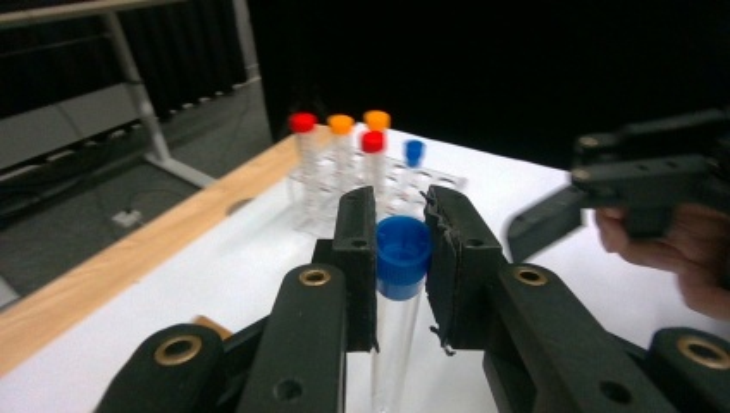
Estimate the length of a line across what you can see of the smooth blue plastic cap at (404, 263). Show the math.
Real span ≈ 2.0 cm
Edge pixels: (404, 217), (404, 300)
Span in the image = 300 − 217 = 83 px
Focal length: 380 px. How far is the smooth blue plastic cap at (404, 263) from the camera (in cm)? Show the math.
Depth = focal length × real span ÷ span in the image = 380 × 2.0 ÷ 83 = 9.2 cm
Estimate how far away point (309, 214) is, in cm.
38.8
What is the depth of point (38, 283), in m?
1.175
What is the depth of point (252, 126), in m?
2.072
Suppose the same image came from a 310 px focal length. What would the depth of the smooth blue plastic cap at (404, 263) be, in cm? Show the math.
Depth = focal length × real span ÷ span in the image = 310 × 2.0 ÷ 83 = 7.5 cm
